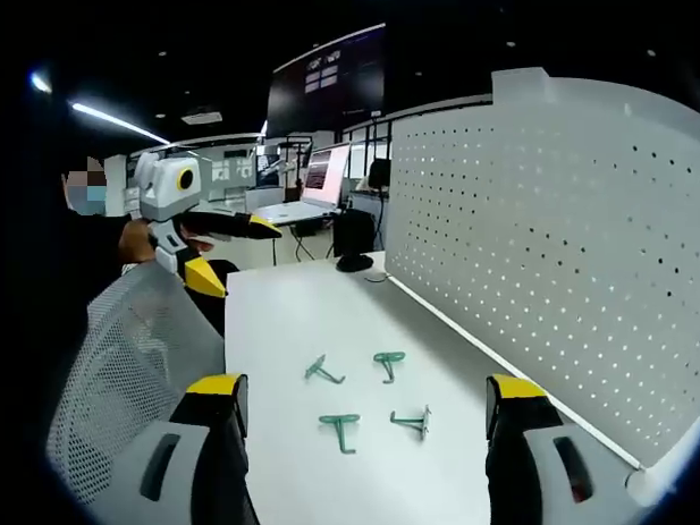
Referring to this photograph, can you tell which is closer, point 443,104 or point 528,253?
point 528,253

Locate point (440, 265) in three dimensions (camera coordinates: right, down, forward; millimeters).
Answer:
(162, 6, 408)

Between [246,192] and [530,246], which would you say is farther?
[246,192]

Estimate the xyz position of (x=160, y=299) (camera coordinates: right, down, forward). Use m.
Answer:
(-0.243, 0.046, 0.232)

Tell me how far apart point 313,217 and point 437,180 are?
0.454m

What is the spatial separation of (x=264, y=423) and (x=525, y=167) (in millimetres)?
438

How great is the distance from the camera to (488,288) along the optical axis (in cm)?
31.2

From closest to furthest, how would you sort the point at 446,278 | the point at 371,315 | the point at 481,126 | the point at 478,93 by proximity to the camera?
the point at 481,126, the point at 446,278, the point at 371,315, the point at 478,93

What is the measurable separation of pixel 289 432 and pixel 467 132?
46.6cm

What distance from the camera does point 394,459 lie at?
176mm

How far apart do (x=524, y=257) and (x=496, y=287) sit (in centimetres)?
6.6

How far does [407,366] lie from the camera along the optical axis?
1.008ft

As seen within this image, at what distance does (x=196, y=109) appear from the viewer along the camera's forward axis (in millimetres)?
3351

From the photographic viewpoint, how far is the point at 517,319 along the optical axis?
10.43 inches

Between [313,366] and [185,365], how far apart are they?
167mm

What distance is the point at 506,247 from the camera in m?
0.275

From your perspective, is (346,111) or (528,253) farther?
(346,111)

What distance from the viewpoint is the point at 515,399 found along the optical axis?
0.221 feet

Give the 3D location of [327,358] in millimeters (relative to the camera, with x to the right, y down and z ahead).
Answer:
(-34, 138, 324)

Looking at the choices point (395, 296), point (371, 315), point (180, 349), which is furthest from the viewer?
point (395, 296)

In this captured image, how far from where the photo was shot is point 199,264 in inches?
8.00

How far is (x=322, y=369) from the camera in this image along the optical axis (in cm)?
30.5

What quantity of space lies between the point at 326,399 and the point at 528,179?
0.369m
